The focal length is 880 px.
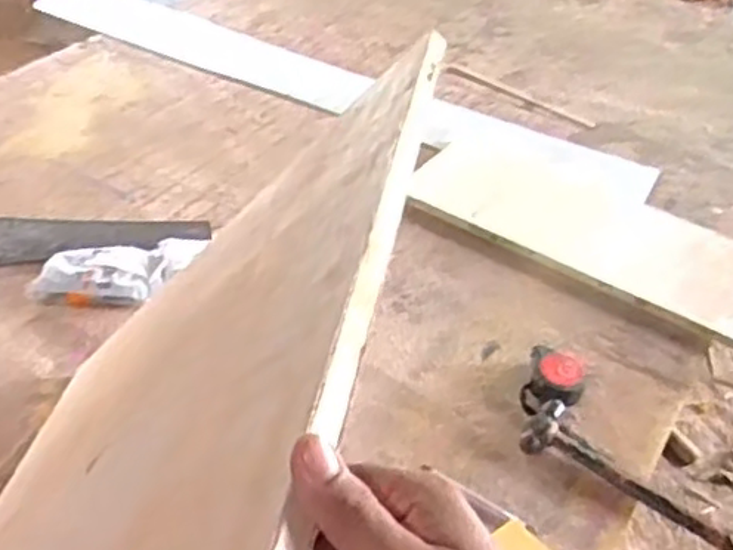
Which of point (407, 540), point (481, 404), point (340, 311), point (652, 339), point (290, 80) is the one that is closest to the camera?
point (407, 540)

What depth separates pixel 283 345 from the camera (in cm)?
45.6

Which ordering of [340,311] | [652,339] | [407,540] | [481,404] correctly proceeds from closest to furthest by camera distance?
[407,540], [340,311], [481,404], [652,339]

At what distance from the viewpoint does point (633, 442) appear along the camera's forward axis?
103.6 cm

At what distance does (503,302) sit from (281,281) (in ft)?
2.338

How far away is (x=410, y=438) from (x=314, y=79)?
0.918 metres

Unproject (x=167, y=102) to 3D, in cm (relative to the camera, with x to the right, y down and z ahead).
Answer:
(-35.2, -30.5, 155.4)

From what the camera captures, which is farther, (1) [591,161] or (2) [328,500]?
(1) [591,161]

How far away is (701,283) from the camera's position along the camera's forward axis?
4.198ft

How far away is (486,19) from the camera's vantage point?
1.987 metres

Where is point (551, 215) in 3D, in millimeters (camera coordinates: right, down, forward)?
(300, -97, 1433)

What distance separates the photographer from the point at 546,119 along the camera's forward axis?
65.48 inches

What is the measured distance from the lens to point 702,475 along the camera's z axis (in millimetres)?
2162

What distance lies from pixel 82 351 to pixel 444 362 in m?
0.442

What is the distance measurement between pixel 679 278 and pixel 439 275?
361 mm

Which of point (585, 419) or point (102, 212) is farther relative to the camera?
point (102, 212)

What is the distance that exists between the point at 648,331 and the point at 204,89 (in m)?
0.891

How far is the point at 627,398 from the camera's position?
42.65 inches

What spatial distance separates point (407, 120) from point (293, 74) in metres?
1.214

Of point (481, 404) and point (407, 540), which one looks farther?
point (481, 404)

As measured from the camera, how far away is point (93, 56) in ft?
5.529

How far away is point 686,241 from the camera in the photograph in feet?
4.300

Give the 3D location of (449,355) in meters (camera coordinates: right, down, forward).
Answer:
(0.105, 0.101, 1.110)
